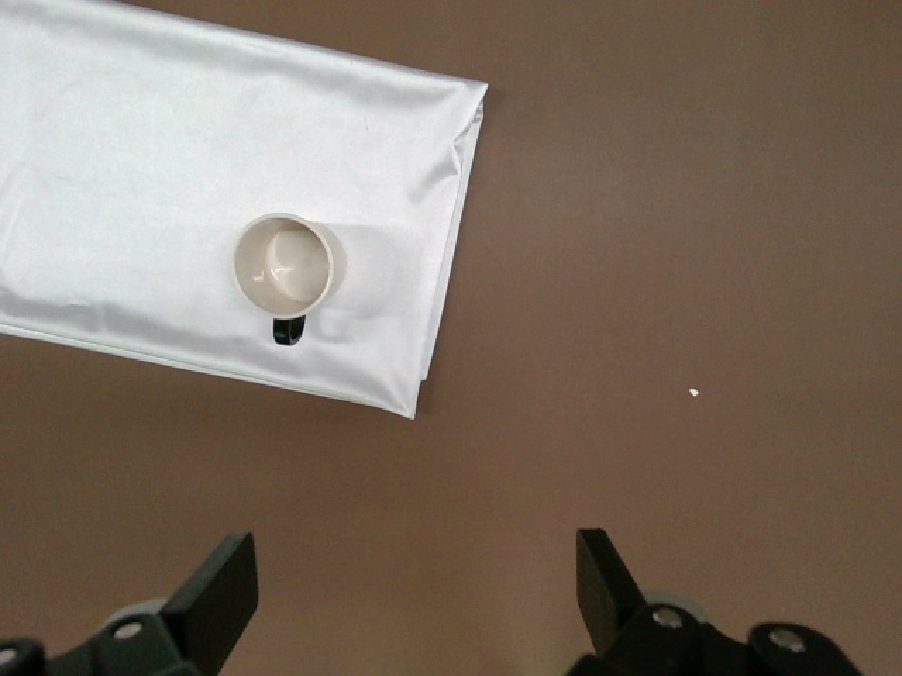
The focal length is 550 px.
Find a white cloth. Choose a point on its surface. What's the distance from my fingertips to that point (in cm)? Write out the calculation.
Where the fingertips would meet: at (418, 538), depth ≈ 16.4 cm
White cloth: at (158, 130), depth ≈ 55.5 cm
Forward = object depth − fingertip depth = 55.5 − 16.4 = 39.1 cm
Right of the fingertips ≈ -29.3 cm
Down from the fingertips ≈ -27.6 cm
Straight-line distance = √(forward² + right² + down²) = √(39.1² + (-29.3)² + (-27.6)²) = 56.1 cm
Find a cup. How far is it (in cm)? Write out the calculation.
Location: (283, 252)
Edge pixels: (250, 297), (329, 246)
Size in the image = √((329 − 250)² + (297 − 246)²) = 94 px
Real size ≈ 9.8 cm
Depth = focal length × real size / size in the image = 550 × 9.8 / 94 = 57.3 cm
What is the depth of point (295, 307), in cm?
55.3
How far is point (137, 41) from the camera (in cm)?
54.1
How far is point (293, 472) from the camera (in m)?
0.618
